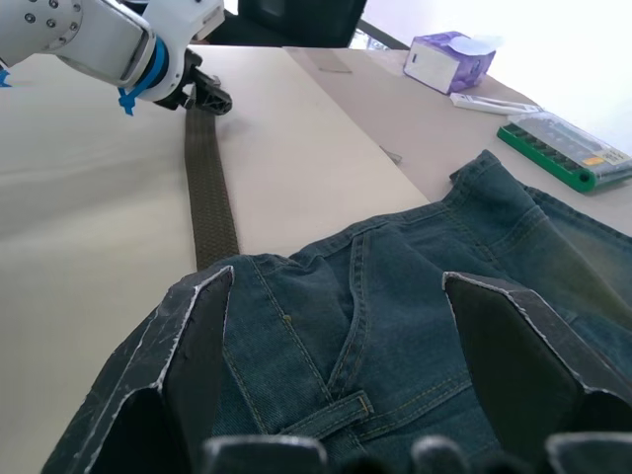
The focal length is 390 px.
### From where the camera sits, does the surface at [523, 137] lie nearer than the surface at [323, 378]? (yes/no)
No

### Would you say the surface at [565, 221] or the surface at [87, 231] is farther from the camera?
surface at [565, 221]

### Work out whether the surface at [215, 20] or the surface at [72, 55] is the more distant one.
surface at [215, 20]

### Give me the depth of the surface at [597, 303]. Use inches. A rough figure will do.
12

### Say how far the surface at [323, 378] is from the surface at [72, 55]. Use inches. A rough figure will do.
11

